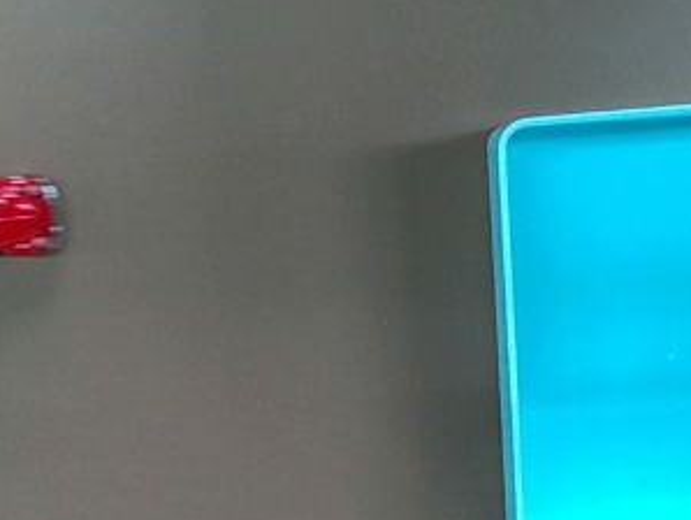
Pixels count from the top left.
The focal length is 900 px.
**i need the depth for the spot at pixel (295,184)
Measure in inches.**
Approximately 19.1 in

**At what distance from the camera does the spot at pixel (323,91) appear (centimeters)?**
Approximately 47.6 cm

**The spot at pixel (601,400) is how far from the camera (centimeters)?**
Approximately 52.2 cm

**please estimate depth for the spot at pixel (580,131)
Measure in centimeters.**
Approximately 48.7 cm

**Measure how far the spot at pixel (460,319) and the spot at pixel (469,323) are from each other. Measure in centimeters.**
Approximately 0.6 cm

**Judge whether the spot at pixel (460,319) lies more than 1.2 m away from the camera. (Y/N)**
N

